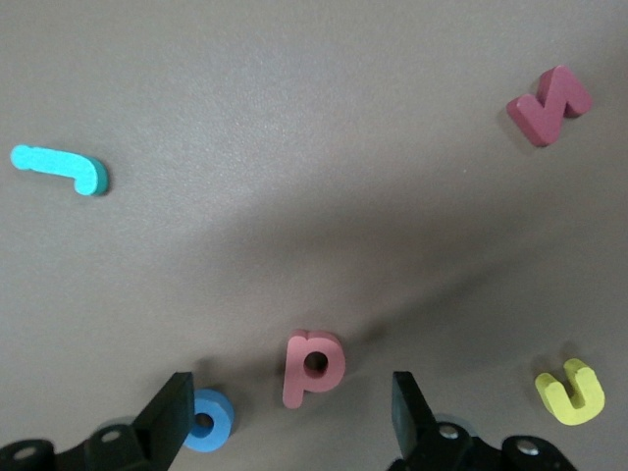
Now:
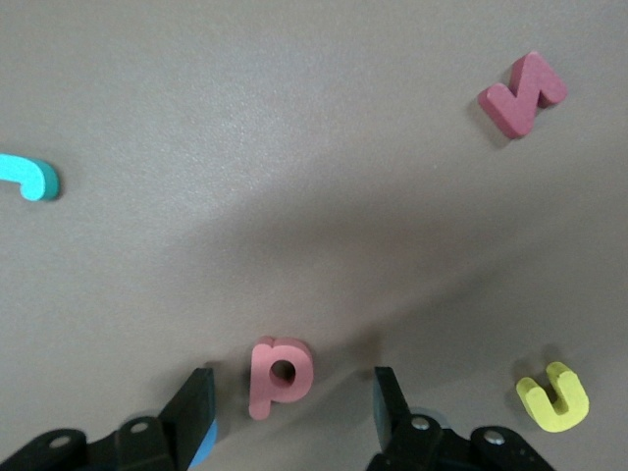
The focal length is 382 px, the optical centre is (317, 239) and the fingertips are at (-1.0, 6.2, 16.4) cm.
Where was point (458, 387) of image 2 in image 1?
[480, 380]
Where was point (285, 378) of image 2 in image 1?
[317, 369]
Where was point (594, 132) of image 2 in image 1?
[616, 142]
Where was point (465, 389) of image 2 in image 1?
[486, 382]
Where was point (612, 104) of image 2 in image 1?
out of view
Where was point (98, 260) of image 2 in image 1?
[142, 253]
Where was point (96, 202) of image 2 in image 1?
[142, 198]
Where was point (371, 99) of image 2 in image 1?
[406, 106]
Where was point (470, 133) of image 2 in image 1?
[499, 141]
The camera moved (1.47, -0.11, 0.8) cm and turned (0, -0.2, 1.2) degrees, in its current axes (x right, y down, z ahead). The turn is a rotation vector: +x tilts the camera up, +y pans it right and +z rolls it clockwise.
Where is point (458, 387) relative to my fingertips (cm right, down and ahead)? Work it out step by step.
In image 1: (480, 380)
Lens distortion: small
Corrected for the turn = (480, 380) rotated by (0, 0.2, -1.2) degrees = (485, 377)
Parallax in x = 485 - 458 = 27 px
Pixels from centre = 485 - 317 = 168 px
Depth = (focal length · move right - pixels from centre · move ahead) / parallax = (382 · 1.47 - 168 · 0.8) / 27 = (561.54 - 134.4) / 27 = 427.14 / 27 = 15.8 cm
Right of the camera = (x - centre x) · depth / focal length = (458 - 317) · 15.8 / 382 = 5.8 cm
Down from the camera = (y - centre y) · depth / focal length = (387 - 239) · 15.8 / 382 = 6.1 cm
Offset = (right, down, depth) - fingertips = (5.8, 6.1, 15.8) - (-1.0, 6.2, 16.4) = (6.8, -0.1, -0.6) cm
Between the fingers? no
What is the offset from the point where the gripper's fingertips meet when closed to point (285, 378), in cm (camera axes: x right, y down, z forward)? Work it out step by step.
In image 1: (317, 369)
Lens distortion: small
Corrected for the turn = (317, 369) rotated by (0, 0.2, -1.2) degrees = (321, 369)
Parallax in x = 321 - 285 = 36 px
Pixels from centre = 321 - 317 = 4 px
Depth = (focal length · move right - pixels from centre · move ahead) / parallax = (382 · 1.47 - 4 · 0.8) / 36 = (561.54 - 3.2) / 36 = 558.34 / 36 = 15.5 cm
Right of the camera = (x - centre x) · depth / focal length = (285 - 317) · 15.5 / 382 = -1.3 cm
Down from the camera = (y - centre y) · depth / focal length = (378 - 239) · 15.5 / 382 = 5.6 cm
Offset = (right, down, depth) - fingertips = (-1.3, 5.6, 15.5) - (-1.0, 6.2, 16.4) = (-0.3, -0.6, -0.9) cm
Between the fingers? yes
